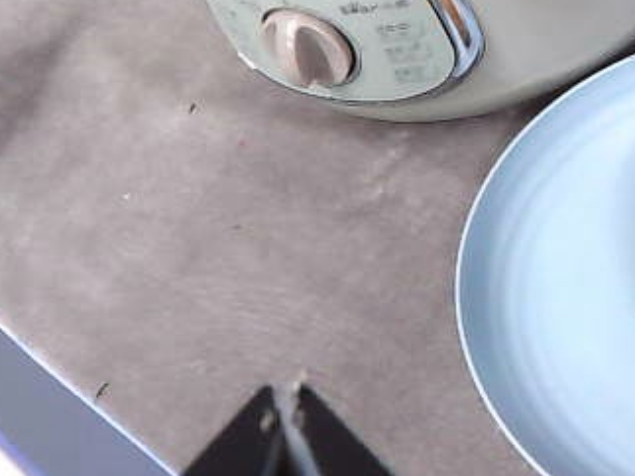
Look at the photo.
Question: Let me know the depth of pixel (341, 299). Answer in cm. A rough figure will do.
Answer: ~39 cm

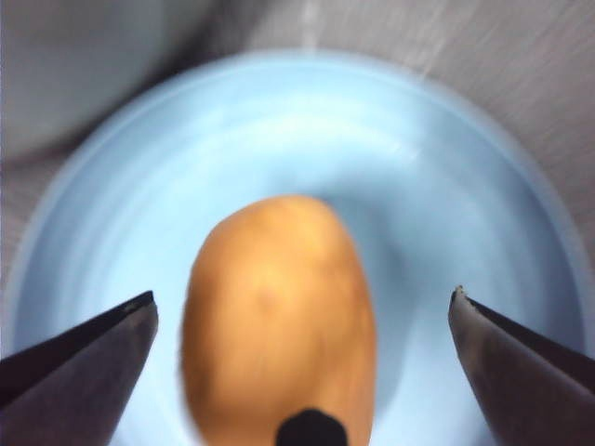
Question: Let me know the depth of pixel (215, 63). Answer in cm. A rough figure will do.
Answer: ~19 cm

